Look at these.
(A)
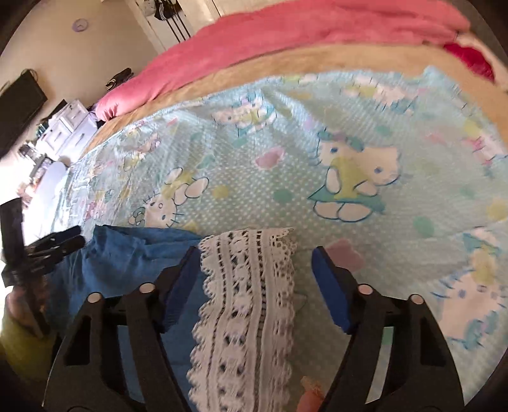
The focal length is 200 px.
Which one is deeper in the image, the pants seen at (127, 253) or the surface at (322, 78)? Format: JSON {"value": "surface at (322, 78)"}
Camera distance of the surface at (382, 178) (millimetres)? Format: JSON {"value_mm": 148}
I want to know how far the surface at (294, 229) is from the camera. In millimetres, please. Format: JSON {"value_mm": 156}
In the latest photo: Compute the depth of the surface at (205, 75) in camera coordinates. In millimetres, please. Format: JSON {"value_mm": 506}
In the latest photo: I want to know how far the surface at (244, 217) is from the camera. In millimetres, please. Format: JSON {"value_mm": 180}
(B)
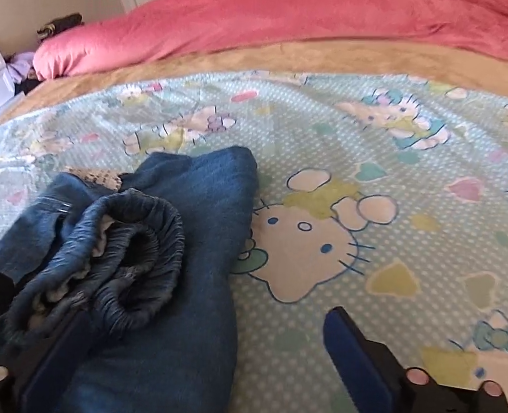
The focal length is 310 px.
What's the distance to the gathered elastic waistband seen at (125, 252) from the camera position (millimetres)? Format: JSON {"value_mm": 159}
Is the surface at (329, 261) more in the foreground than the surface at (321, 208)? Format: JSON {"value": true}
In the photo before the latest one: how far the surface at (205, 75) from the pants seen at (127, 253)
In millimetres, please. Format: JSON {"value_mm": 555}
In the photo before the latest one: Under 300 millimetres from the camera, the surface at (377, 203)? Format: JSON {"value": true}
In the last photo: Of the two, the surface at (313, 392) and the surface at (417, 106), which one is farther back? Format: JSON {"value": "surface at (417, 106)"}
